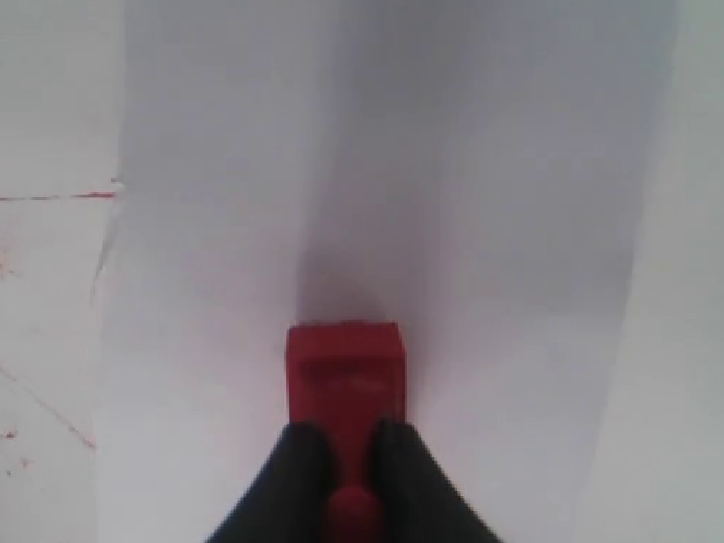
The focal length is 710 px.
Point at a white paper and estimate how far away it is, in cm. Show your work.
Pixel: (408, 150)
Edge pixels: (117, 270), (622, 309)
Apparent size = sqrt((622 - 117)^2 + (309 - 270)^2) = 507 px
Physical size: about 10.7 cm
Distance = focal length * physical size / apparent size = 710 * 10.7 / 507 = 15.0 cm
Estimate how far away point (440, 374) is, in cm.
15.6
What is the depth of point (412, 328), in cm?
15.2
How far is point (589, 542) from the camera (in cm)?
16.9
